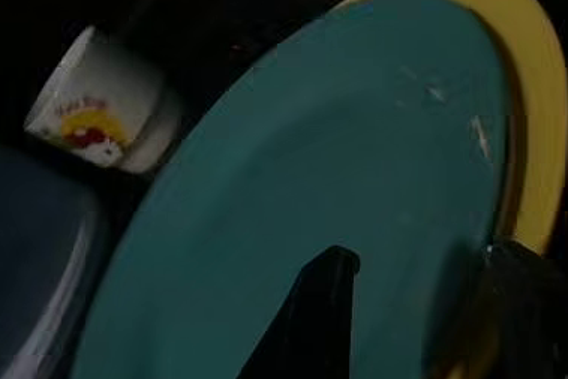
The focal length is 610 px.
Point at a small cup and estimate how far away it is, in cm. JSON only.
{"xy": [105, 105], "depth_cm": 39.0}
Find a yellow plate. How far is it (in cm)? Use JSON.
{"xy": [514, 18], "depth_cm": 17.1}
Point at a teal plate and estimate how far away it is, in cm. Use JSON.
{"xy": [358, 141], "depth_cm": 22.2}
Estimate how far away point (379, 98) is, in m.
0.219
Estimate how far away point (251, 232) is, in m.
0.246
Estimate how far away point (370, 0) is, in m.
0.230
